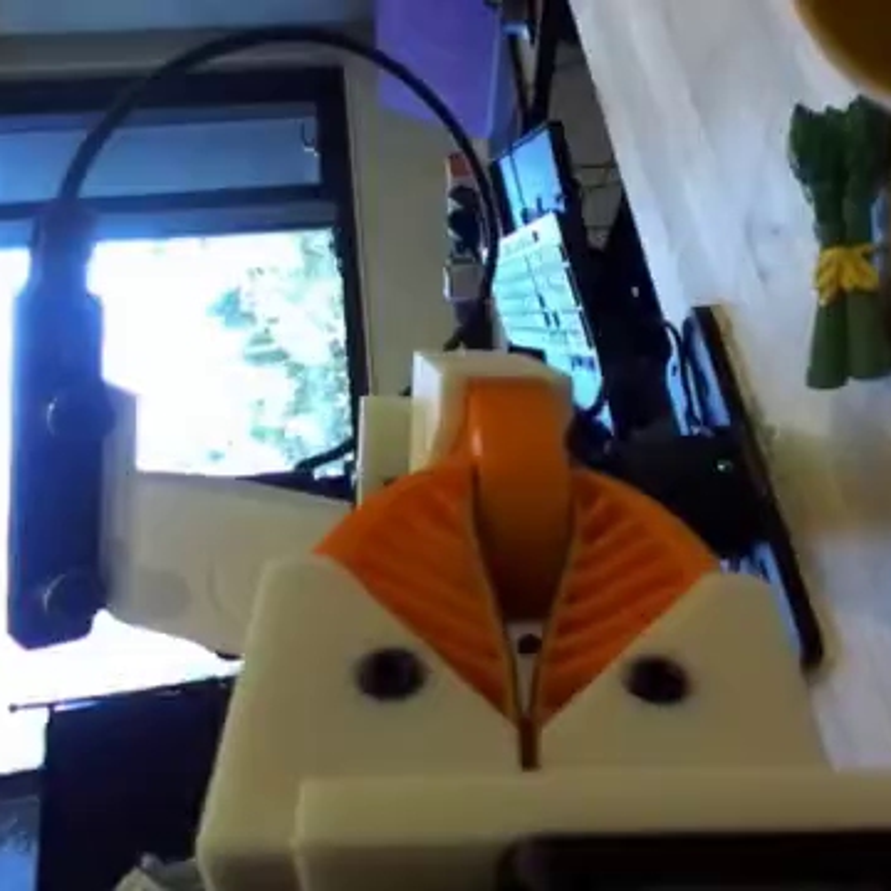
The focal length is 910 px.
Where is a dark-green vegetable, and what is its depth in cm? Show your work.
Position in the image: (850, 236)
Opposite edges: (840, 106), (862, 377)
Span in the image = sqrt((862 - 840)^2 + (377 - 106)^2) = 272 px
Real span ≈ 9.5 cm
Distance from the camera = focal length * real span / span in the image = 910 * 9.5 / 272 = 31.8 cm
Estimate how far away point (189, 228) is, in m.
3.251
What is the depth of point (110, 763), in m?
1.905
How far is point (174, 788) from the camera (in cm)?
188.4
